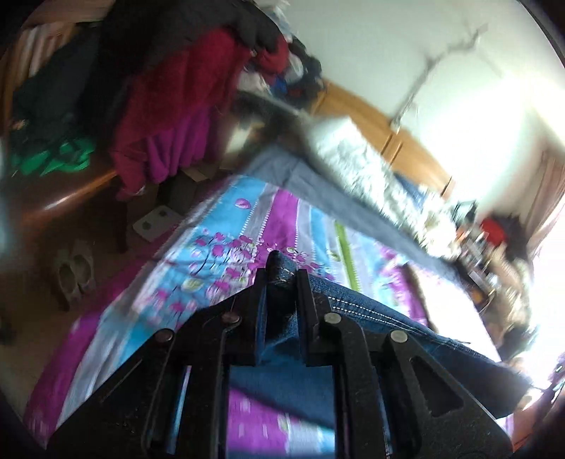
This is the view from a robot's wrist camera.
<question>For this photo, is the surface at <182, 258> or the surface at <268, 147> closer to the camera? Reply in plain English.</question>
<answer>The surface at <182, 258> and the surface at <268, 147> differ in depth, and the closer of them is the surface at <182, 258>.</answer>
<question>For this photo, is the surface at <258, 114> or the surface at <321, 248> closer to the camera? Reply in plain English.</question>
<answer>The surface at <258, 114> and the surface at <321, 248> differ in depth, and the closer of them is the surface at <321, 248>.</answer>
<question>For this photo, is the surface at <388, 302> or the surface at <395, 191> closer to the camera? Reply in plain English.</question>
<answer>The surface at <388, 302> and the surface at <395, 191> differ in depth, and the closer of them is the surface at <388, 302>.</answer>
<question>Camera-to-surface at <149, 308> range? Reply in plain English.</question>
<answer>Along the camera's viewing axis, the surface at <149, 308> is 8.6 inches out.</answer>
